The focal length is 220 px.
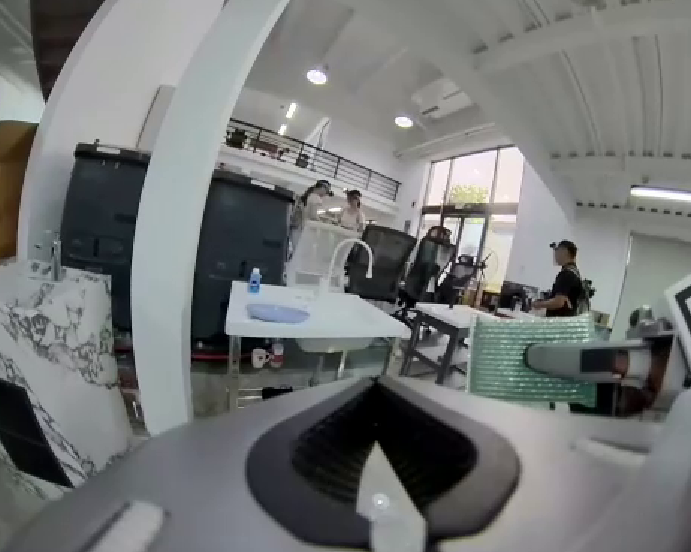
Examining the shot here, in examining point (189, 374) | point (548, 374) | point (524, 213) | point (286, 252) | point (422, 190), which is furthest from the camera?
point (422, 190)

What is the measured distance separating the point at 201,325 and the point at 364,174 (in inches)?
261.01

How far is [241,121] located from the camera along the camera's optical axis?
16.534 feet

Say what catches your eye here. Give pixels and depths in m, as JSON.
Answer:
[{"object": "plate", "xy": [277, 314], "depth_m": 0.846}]

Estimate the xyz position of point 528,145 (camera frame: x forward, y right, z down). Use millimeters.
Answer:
(1867, 2077, -1508)

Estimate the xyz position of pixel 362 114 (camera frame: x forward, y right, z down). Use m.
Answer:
(5.698, 0.423, -4.732)

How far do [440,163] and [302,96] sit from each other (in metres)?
4.508

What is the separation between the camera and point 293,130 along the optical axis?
5.677 meters

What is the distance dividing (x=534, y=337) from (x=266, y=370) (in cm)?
134.3

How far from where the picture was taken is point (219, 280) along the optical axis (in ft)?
3.597

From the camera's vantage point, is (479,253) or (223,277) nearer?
(223,277)

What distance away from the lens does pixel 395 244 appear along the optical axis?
5.695 ft

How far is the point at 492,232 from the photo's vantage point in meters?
4.678

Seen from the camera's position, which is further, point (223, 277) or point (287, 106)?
point (287, 106)

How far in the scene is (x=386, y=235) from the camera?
166.8 cm

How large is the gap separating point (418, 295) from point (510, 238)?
3864 mm

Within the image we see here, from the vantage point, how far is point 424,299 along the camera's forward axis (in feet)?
6.912

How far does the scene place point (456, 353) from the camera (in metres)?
1.781
